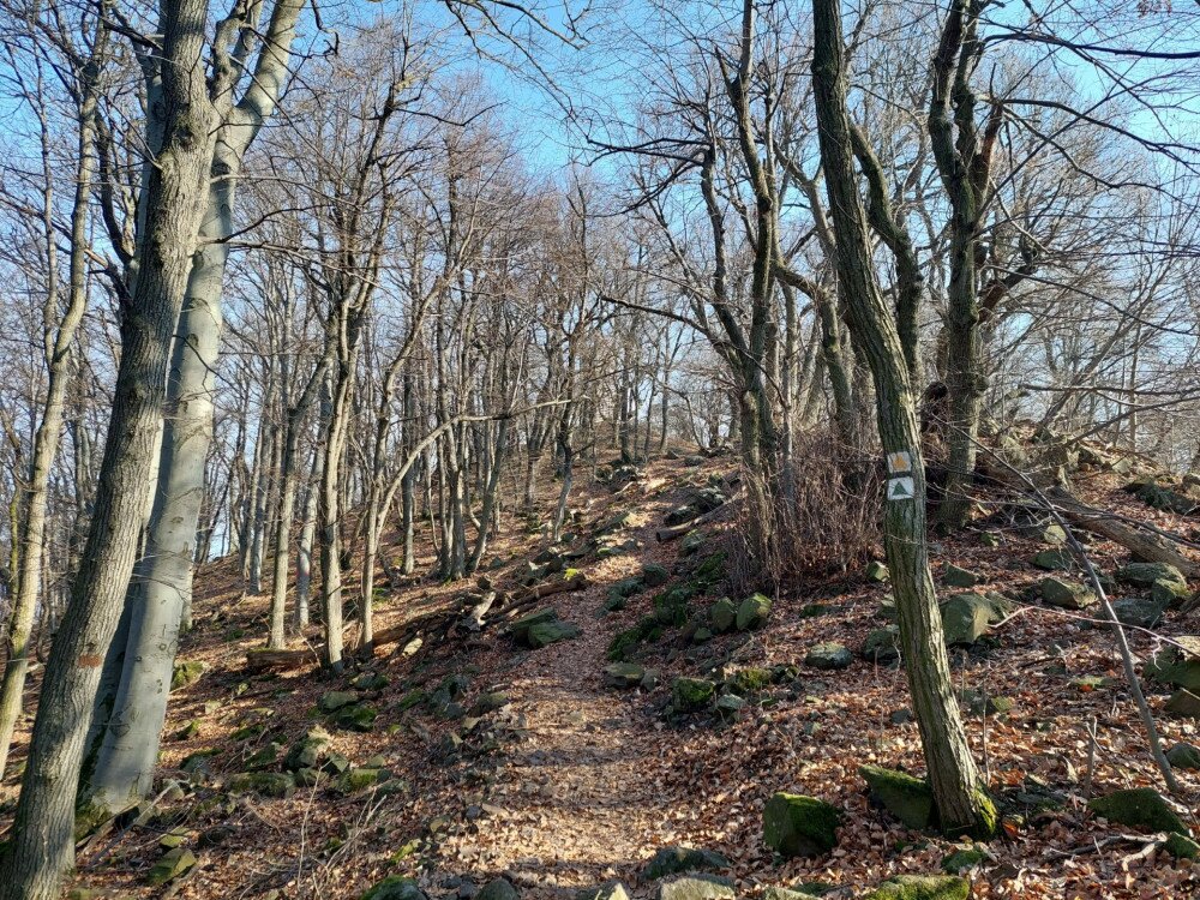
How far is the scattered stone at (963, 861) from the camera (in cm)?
335.0
